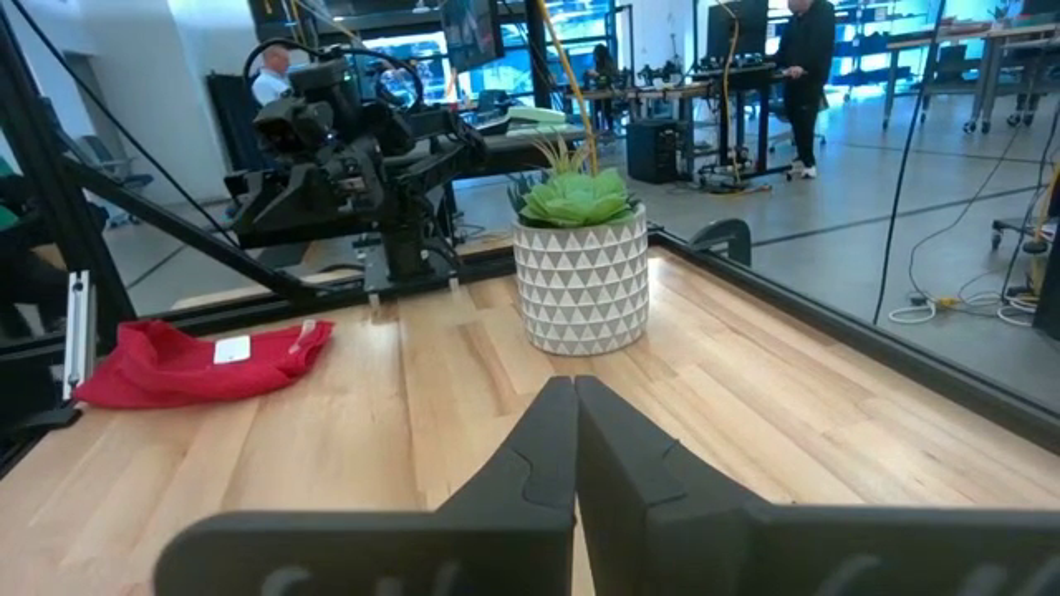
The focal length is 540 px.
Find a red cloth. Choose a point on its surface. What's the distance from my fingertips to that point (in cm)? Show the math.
Where the fingertips would meet: at (577, 392), depth: about 10.9 cm
Red cloth: at (159, 373), depth: about 49.5 cm
Forward = object depth - fingertip depth = 49.5 - 10.9 = 38.6 cm
Right of the fingertips: about -35.0 cm
Down from the fingertips: about 4.9 cm
Distance = sqrt(forward^2 + right^2 + down^2) = sqrt(38.6^2 + (-35.0)^2 + 4.9^2) = 52.3 cm
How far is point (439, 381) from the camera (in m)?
0.507
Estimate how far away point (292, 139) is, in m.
0.541
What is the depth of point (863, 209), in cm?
358.1
